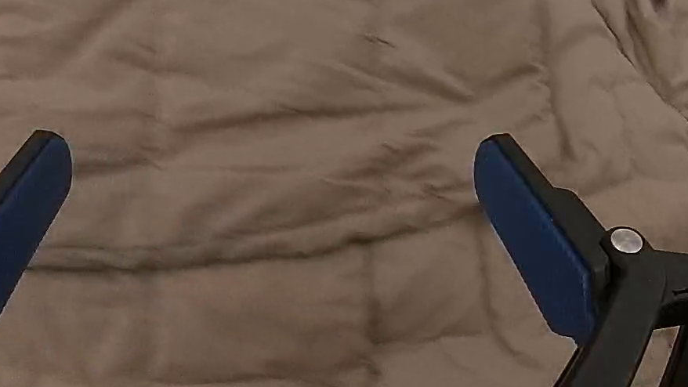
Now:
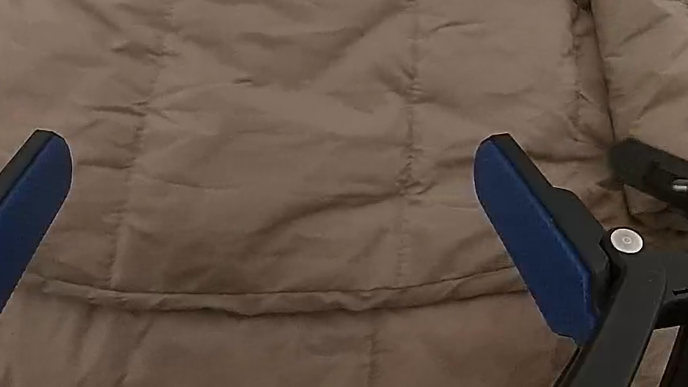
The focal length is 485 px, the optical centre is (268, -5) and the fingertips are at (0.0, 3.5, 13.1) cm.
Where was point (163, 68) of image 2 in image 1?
out of view
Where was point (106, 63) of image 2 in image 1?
out of view
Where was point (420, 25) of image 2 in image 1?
[158, 1]
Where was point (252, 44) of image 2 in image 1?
[3, 46]
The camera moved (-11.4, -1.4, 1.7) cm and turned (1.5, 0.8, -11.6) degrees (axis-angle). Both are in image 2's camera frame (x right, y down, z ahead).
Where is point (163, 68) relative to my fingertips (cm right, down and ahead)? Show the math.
In image 1: out of view, so can't triangulate
Depth ≈ 15.9 cm
Right of the camera = (x - centre x) · depth / focal length = (163 - 268) · 15.9 / 485 = -3.4 cm
Down from the camera = (y - centre y) · depth / focal length = (68 - (-5)) · 15.9 / 485 = 2.4 cm
Offset = (right, down, depth) - fingertips = (-3.4, 2.4, 15.9) - (0.0, 3.5, 13.1) = (-3.4, -1.1, 2.8) cm
Between the fingers? no
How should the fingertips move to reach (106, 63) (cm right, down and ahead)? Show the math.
In image 1: out of view, so can't triangulate
Depth ≈ 15.4 cm
Right of the camera ≈ -5.4 cm
Down from the camera ≈ 2.2 cm
Offset = (right, down, depth) - fingertips = (-5.4, 2.2, 15.4) - (0.0, 3.5, 13.1) = (-5.4, -1.3, 2.3) cm
Between the fingers? no
